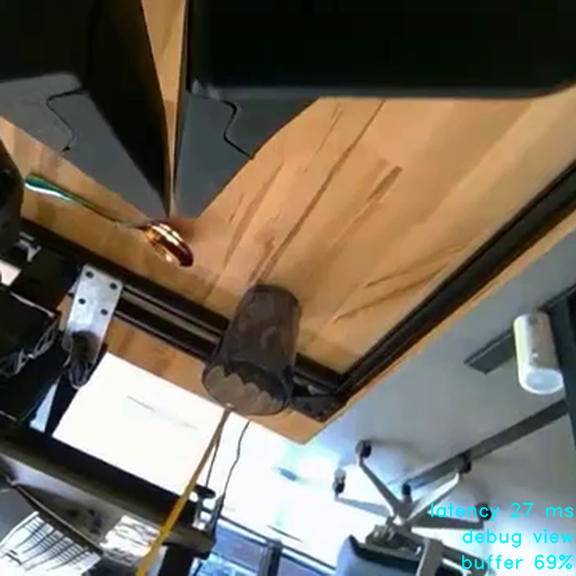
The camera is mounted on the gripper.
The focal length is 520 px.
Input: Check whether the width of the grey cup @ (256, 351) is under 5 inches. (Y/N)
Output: Y
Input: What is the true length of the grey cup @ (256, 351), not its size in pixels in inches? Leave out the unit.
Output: 5
